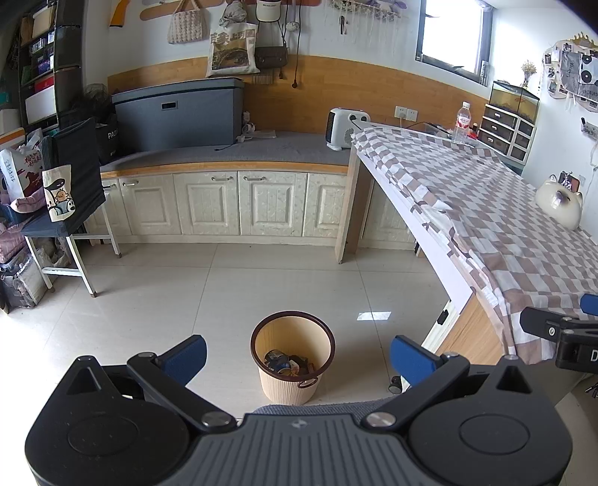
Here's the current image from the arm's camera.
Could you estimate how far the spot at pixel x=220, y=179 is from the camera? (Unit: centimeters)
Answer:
129.4 centimeters
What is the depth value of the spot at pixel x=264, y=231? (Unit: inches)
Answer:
59.6 inches
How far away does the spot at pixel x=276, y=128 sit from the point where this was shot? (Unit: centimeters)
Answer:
164.0 centimeters
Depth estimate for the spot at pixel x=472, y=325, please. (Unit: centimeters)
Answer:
39.3 centimeters
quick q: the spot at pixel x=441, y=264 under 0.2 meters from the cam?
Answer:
No
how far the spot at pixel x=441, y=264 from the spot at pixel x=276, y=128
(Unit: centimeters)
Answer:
155.0 centimeters
